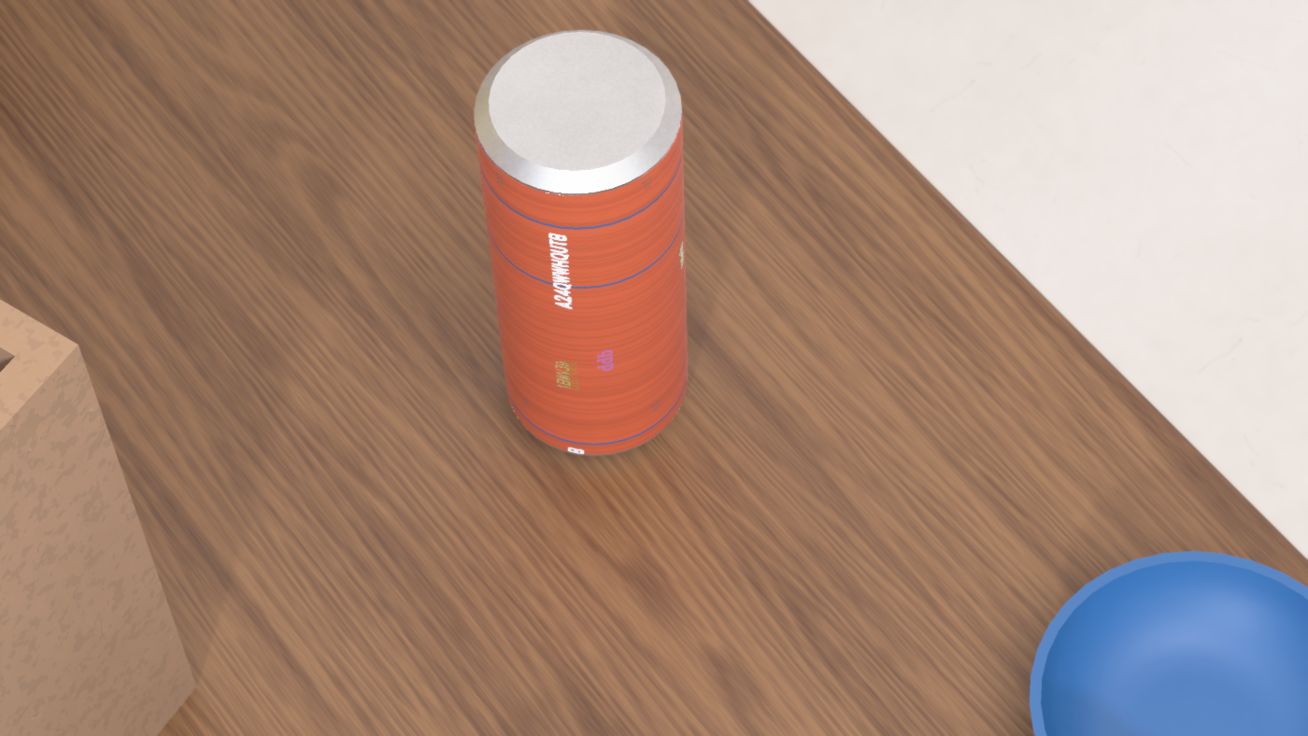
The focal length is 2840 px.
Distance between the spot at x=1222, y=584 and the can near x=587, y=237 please Around 20.1 cm, point to point.
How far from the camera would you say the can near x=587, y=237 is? Estimated at 72.4 cm.
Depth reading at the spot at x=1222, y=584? 77.2 cm.
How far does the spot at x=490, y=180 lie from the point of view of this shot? 72.5 cm.
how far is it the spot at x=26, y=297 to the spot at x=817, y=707 About 27.2 cm.
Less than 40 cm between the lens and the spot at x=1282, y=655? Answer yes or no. No.
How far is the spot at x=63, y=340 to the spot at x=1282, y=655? Somewhere around 34.1 cm.
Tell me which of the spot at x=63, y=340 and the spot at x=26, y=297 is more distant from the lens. I think the spot at x=26, y=297.
